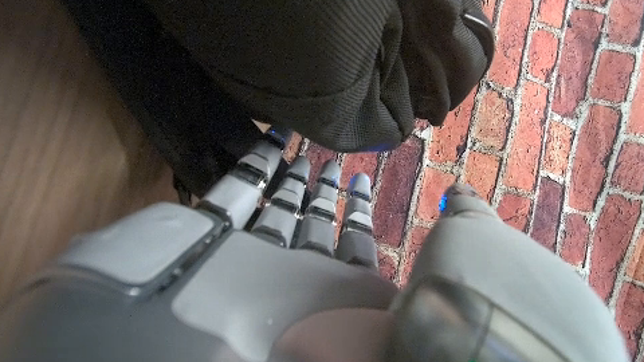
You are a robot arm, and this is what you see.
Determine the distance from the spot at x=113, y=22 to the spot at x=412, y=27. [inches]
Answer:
4.7 in
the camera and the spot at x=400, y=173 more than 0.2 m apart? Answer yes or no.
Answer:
yes
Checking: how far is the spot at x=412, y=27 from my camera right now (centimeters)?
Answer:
12.9 cm
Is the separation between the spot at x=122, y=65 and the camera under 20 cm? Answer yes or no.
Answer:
yes
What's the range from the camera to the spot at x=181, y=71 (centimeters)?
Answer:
14.3 cm
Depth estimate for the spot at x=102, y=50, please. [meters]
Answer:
0.121 m
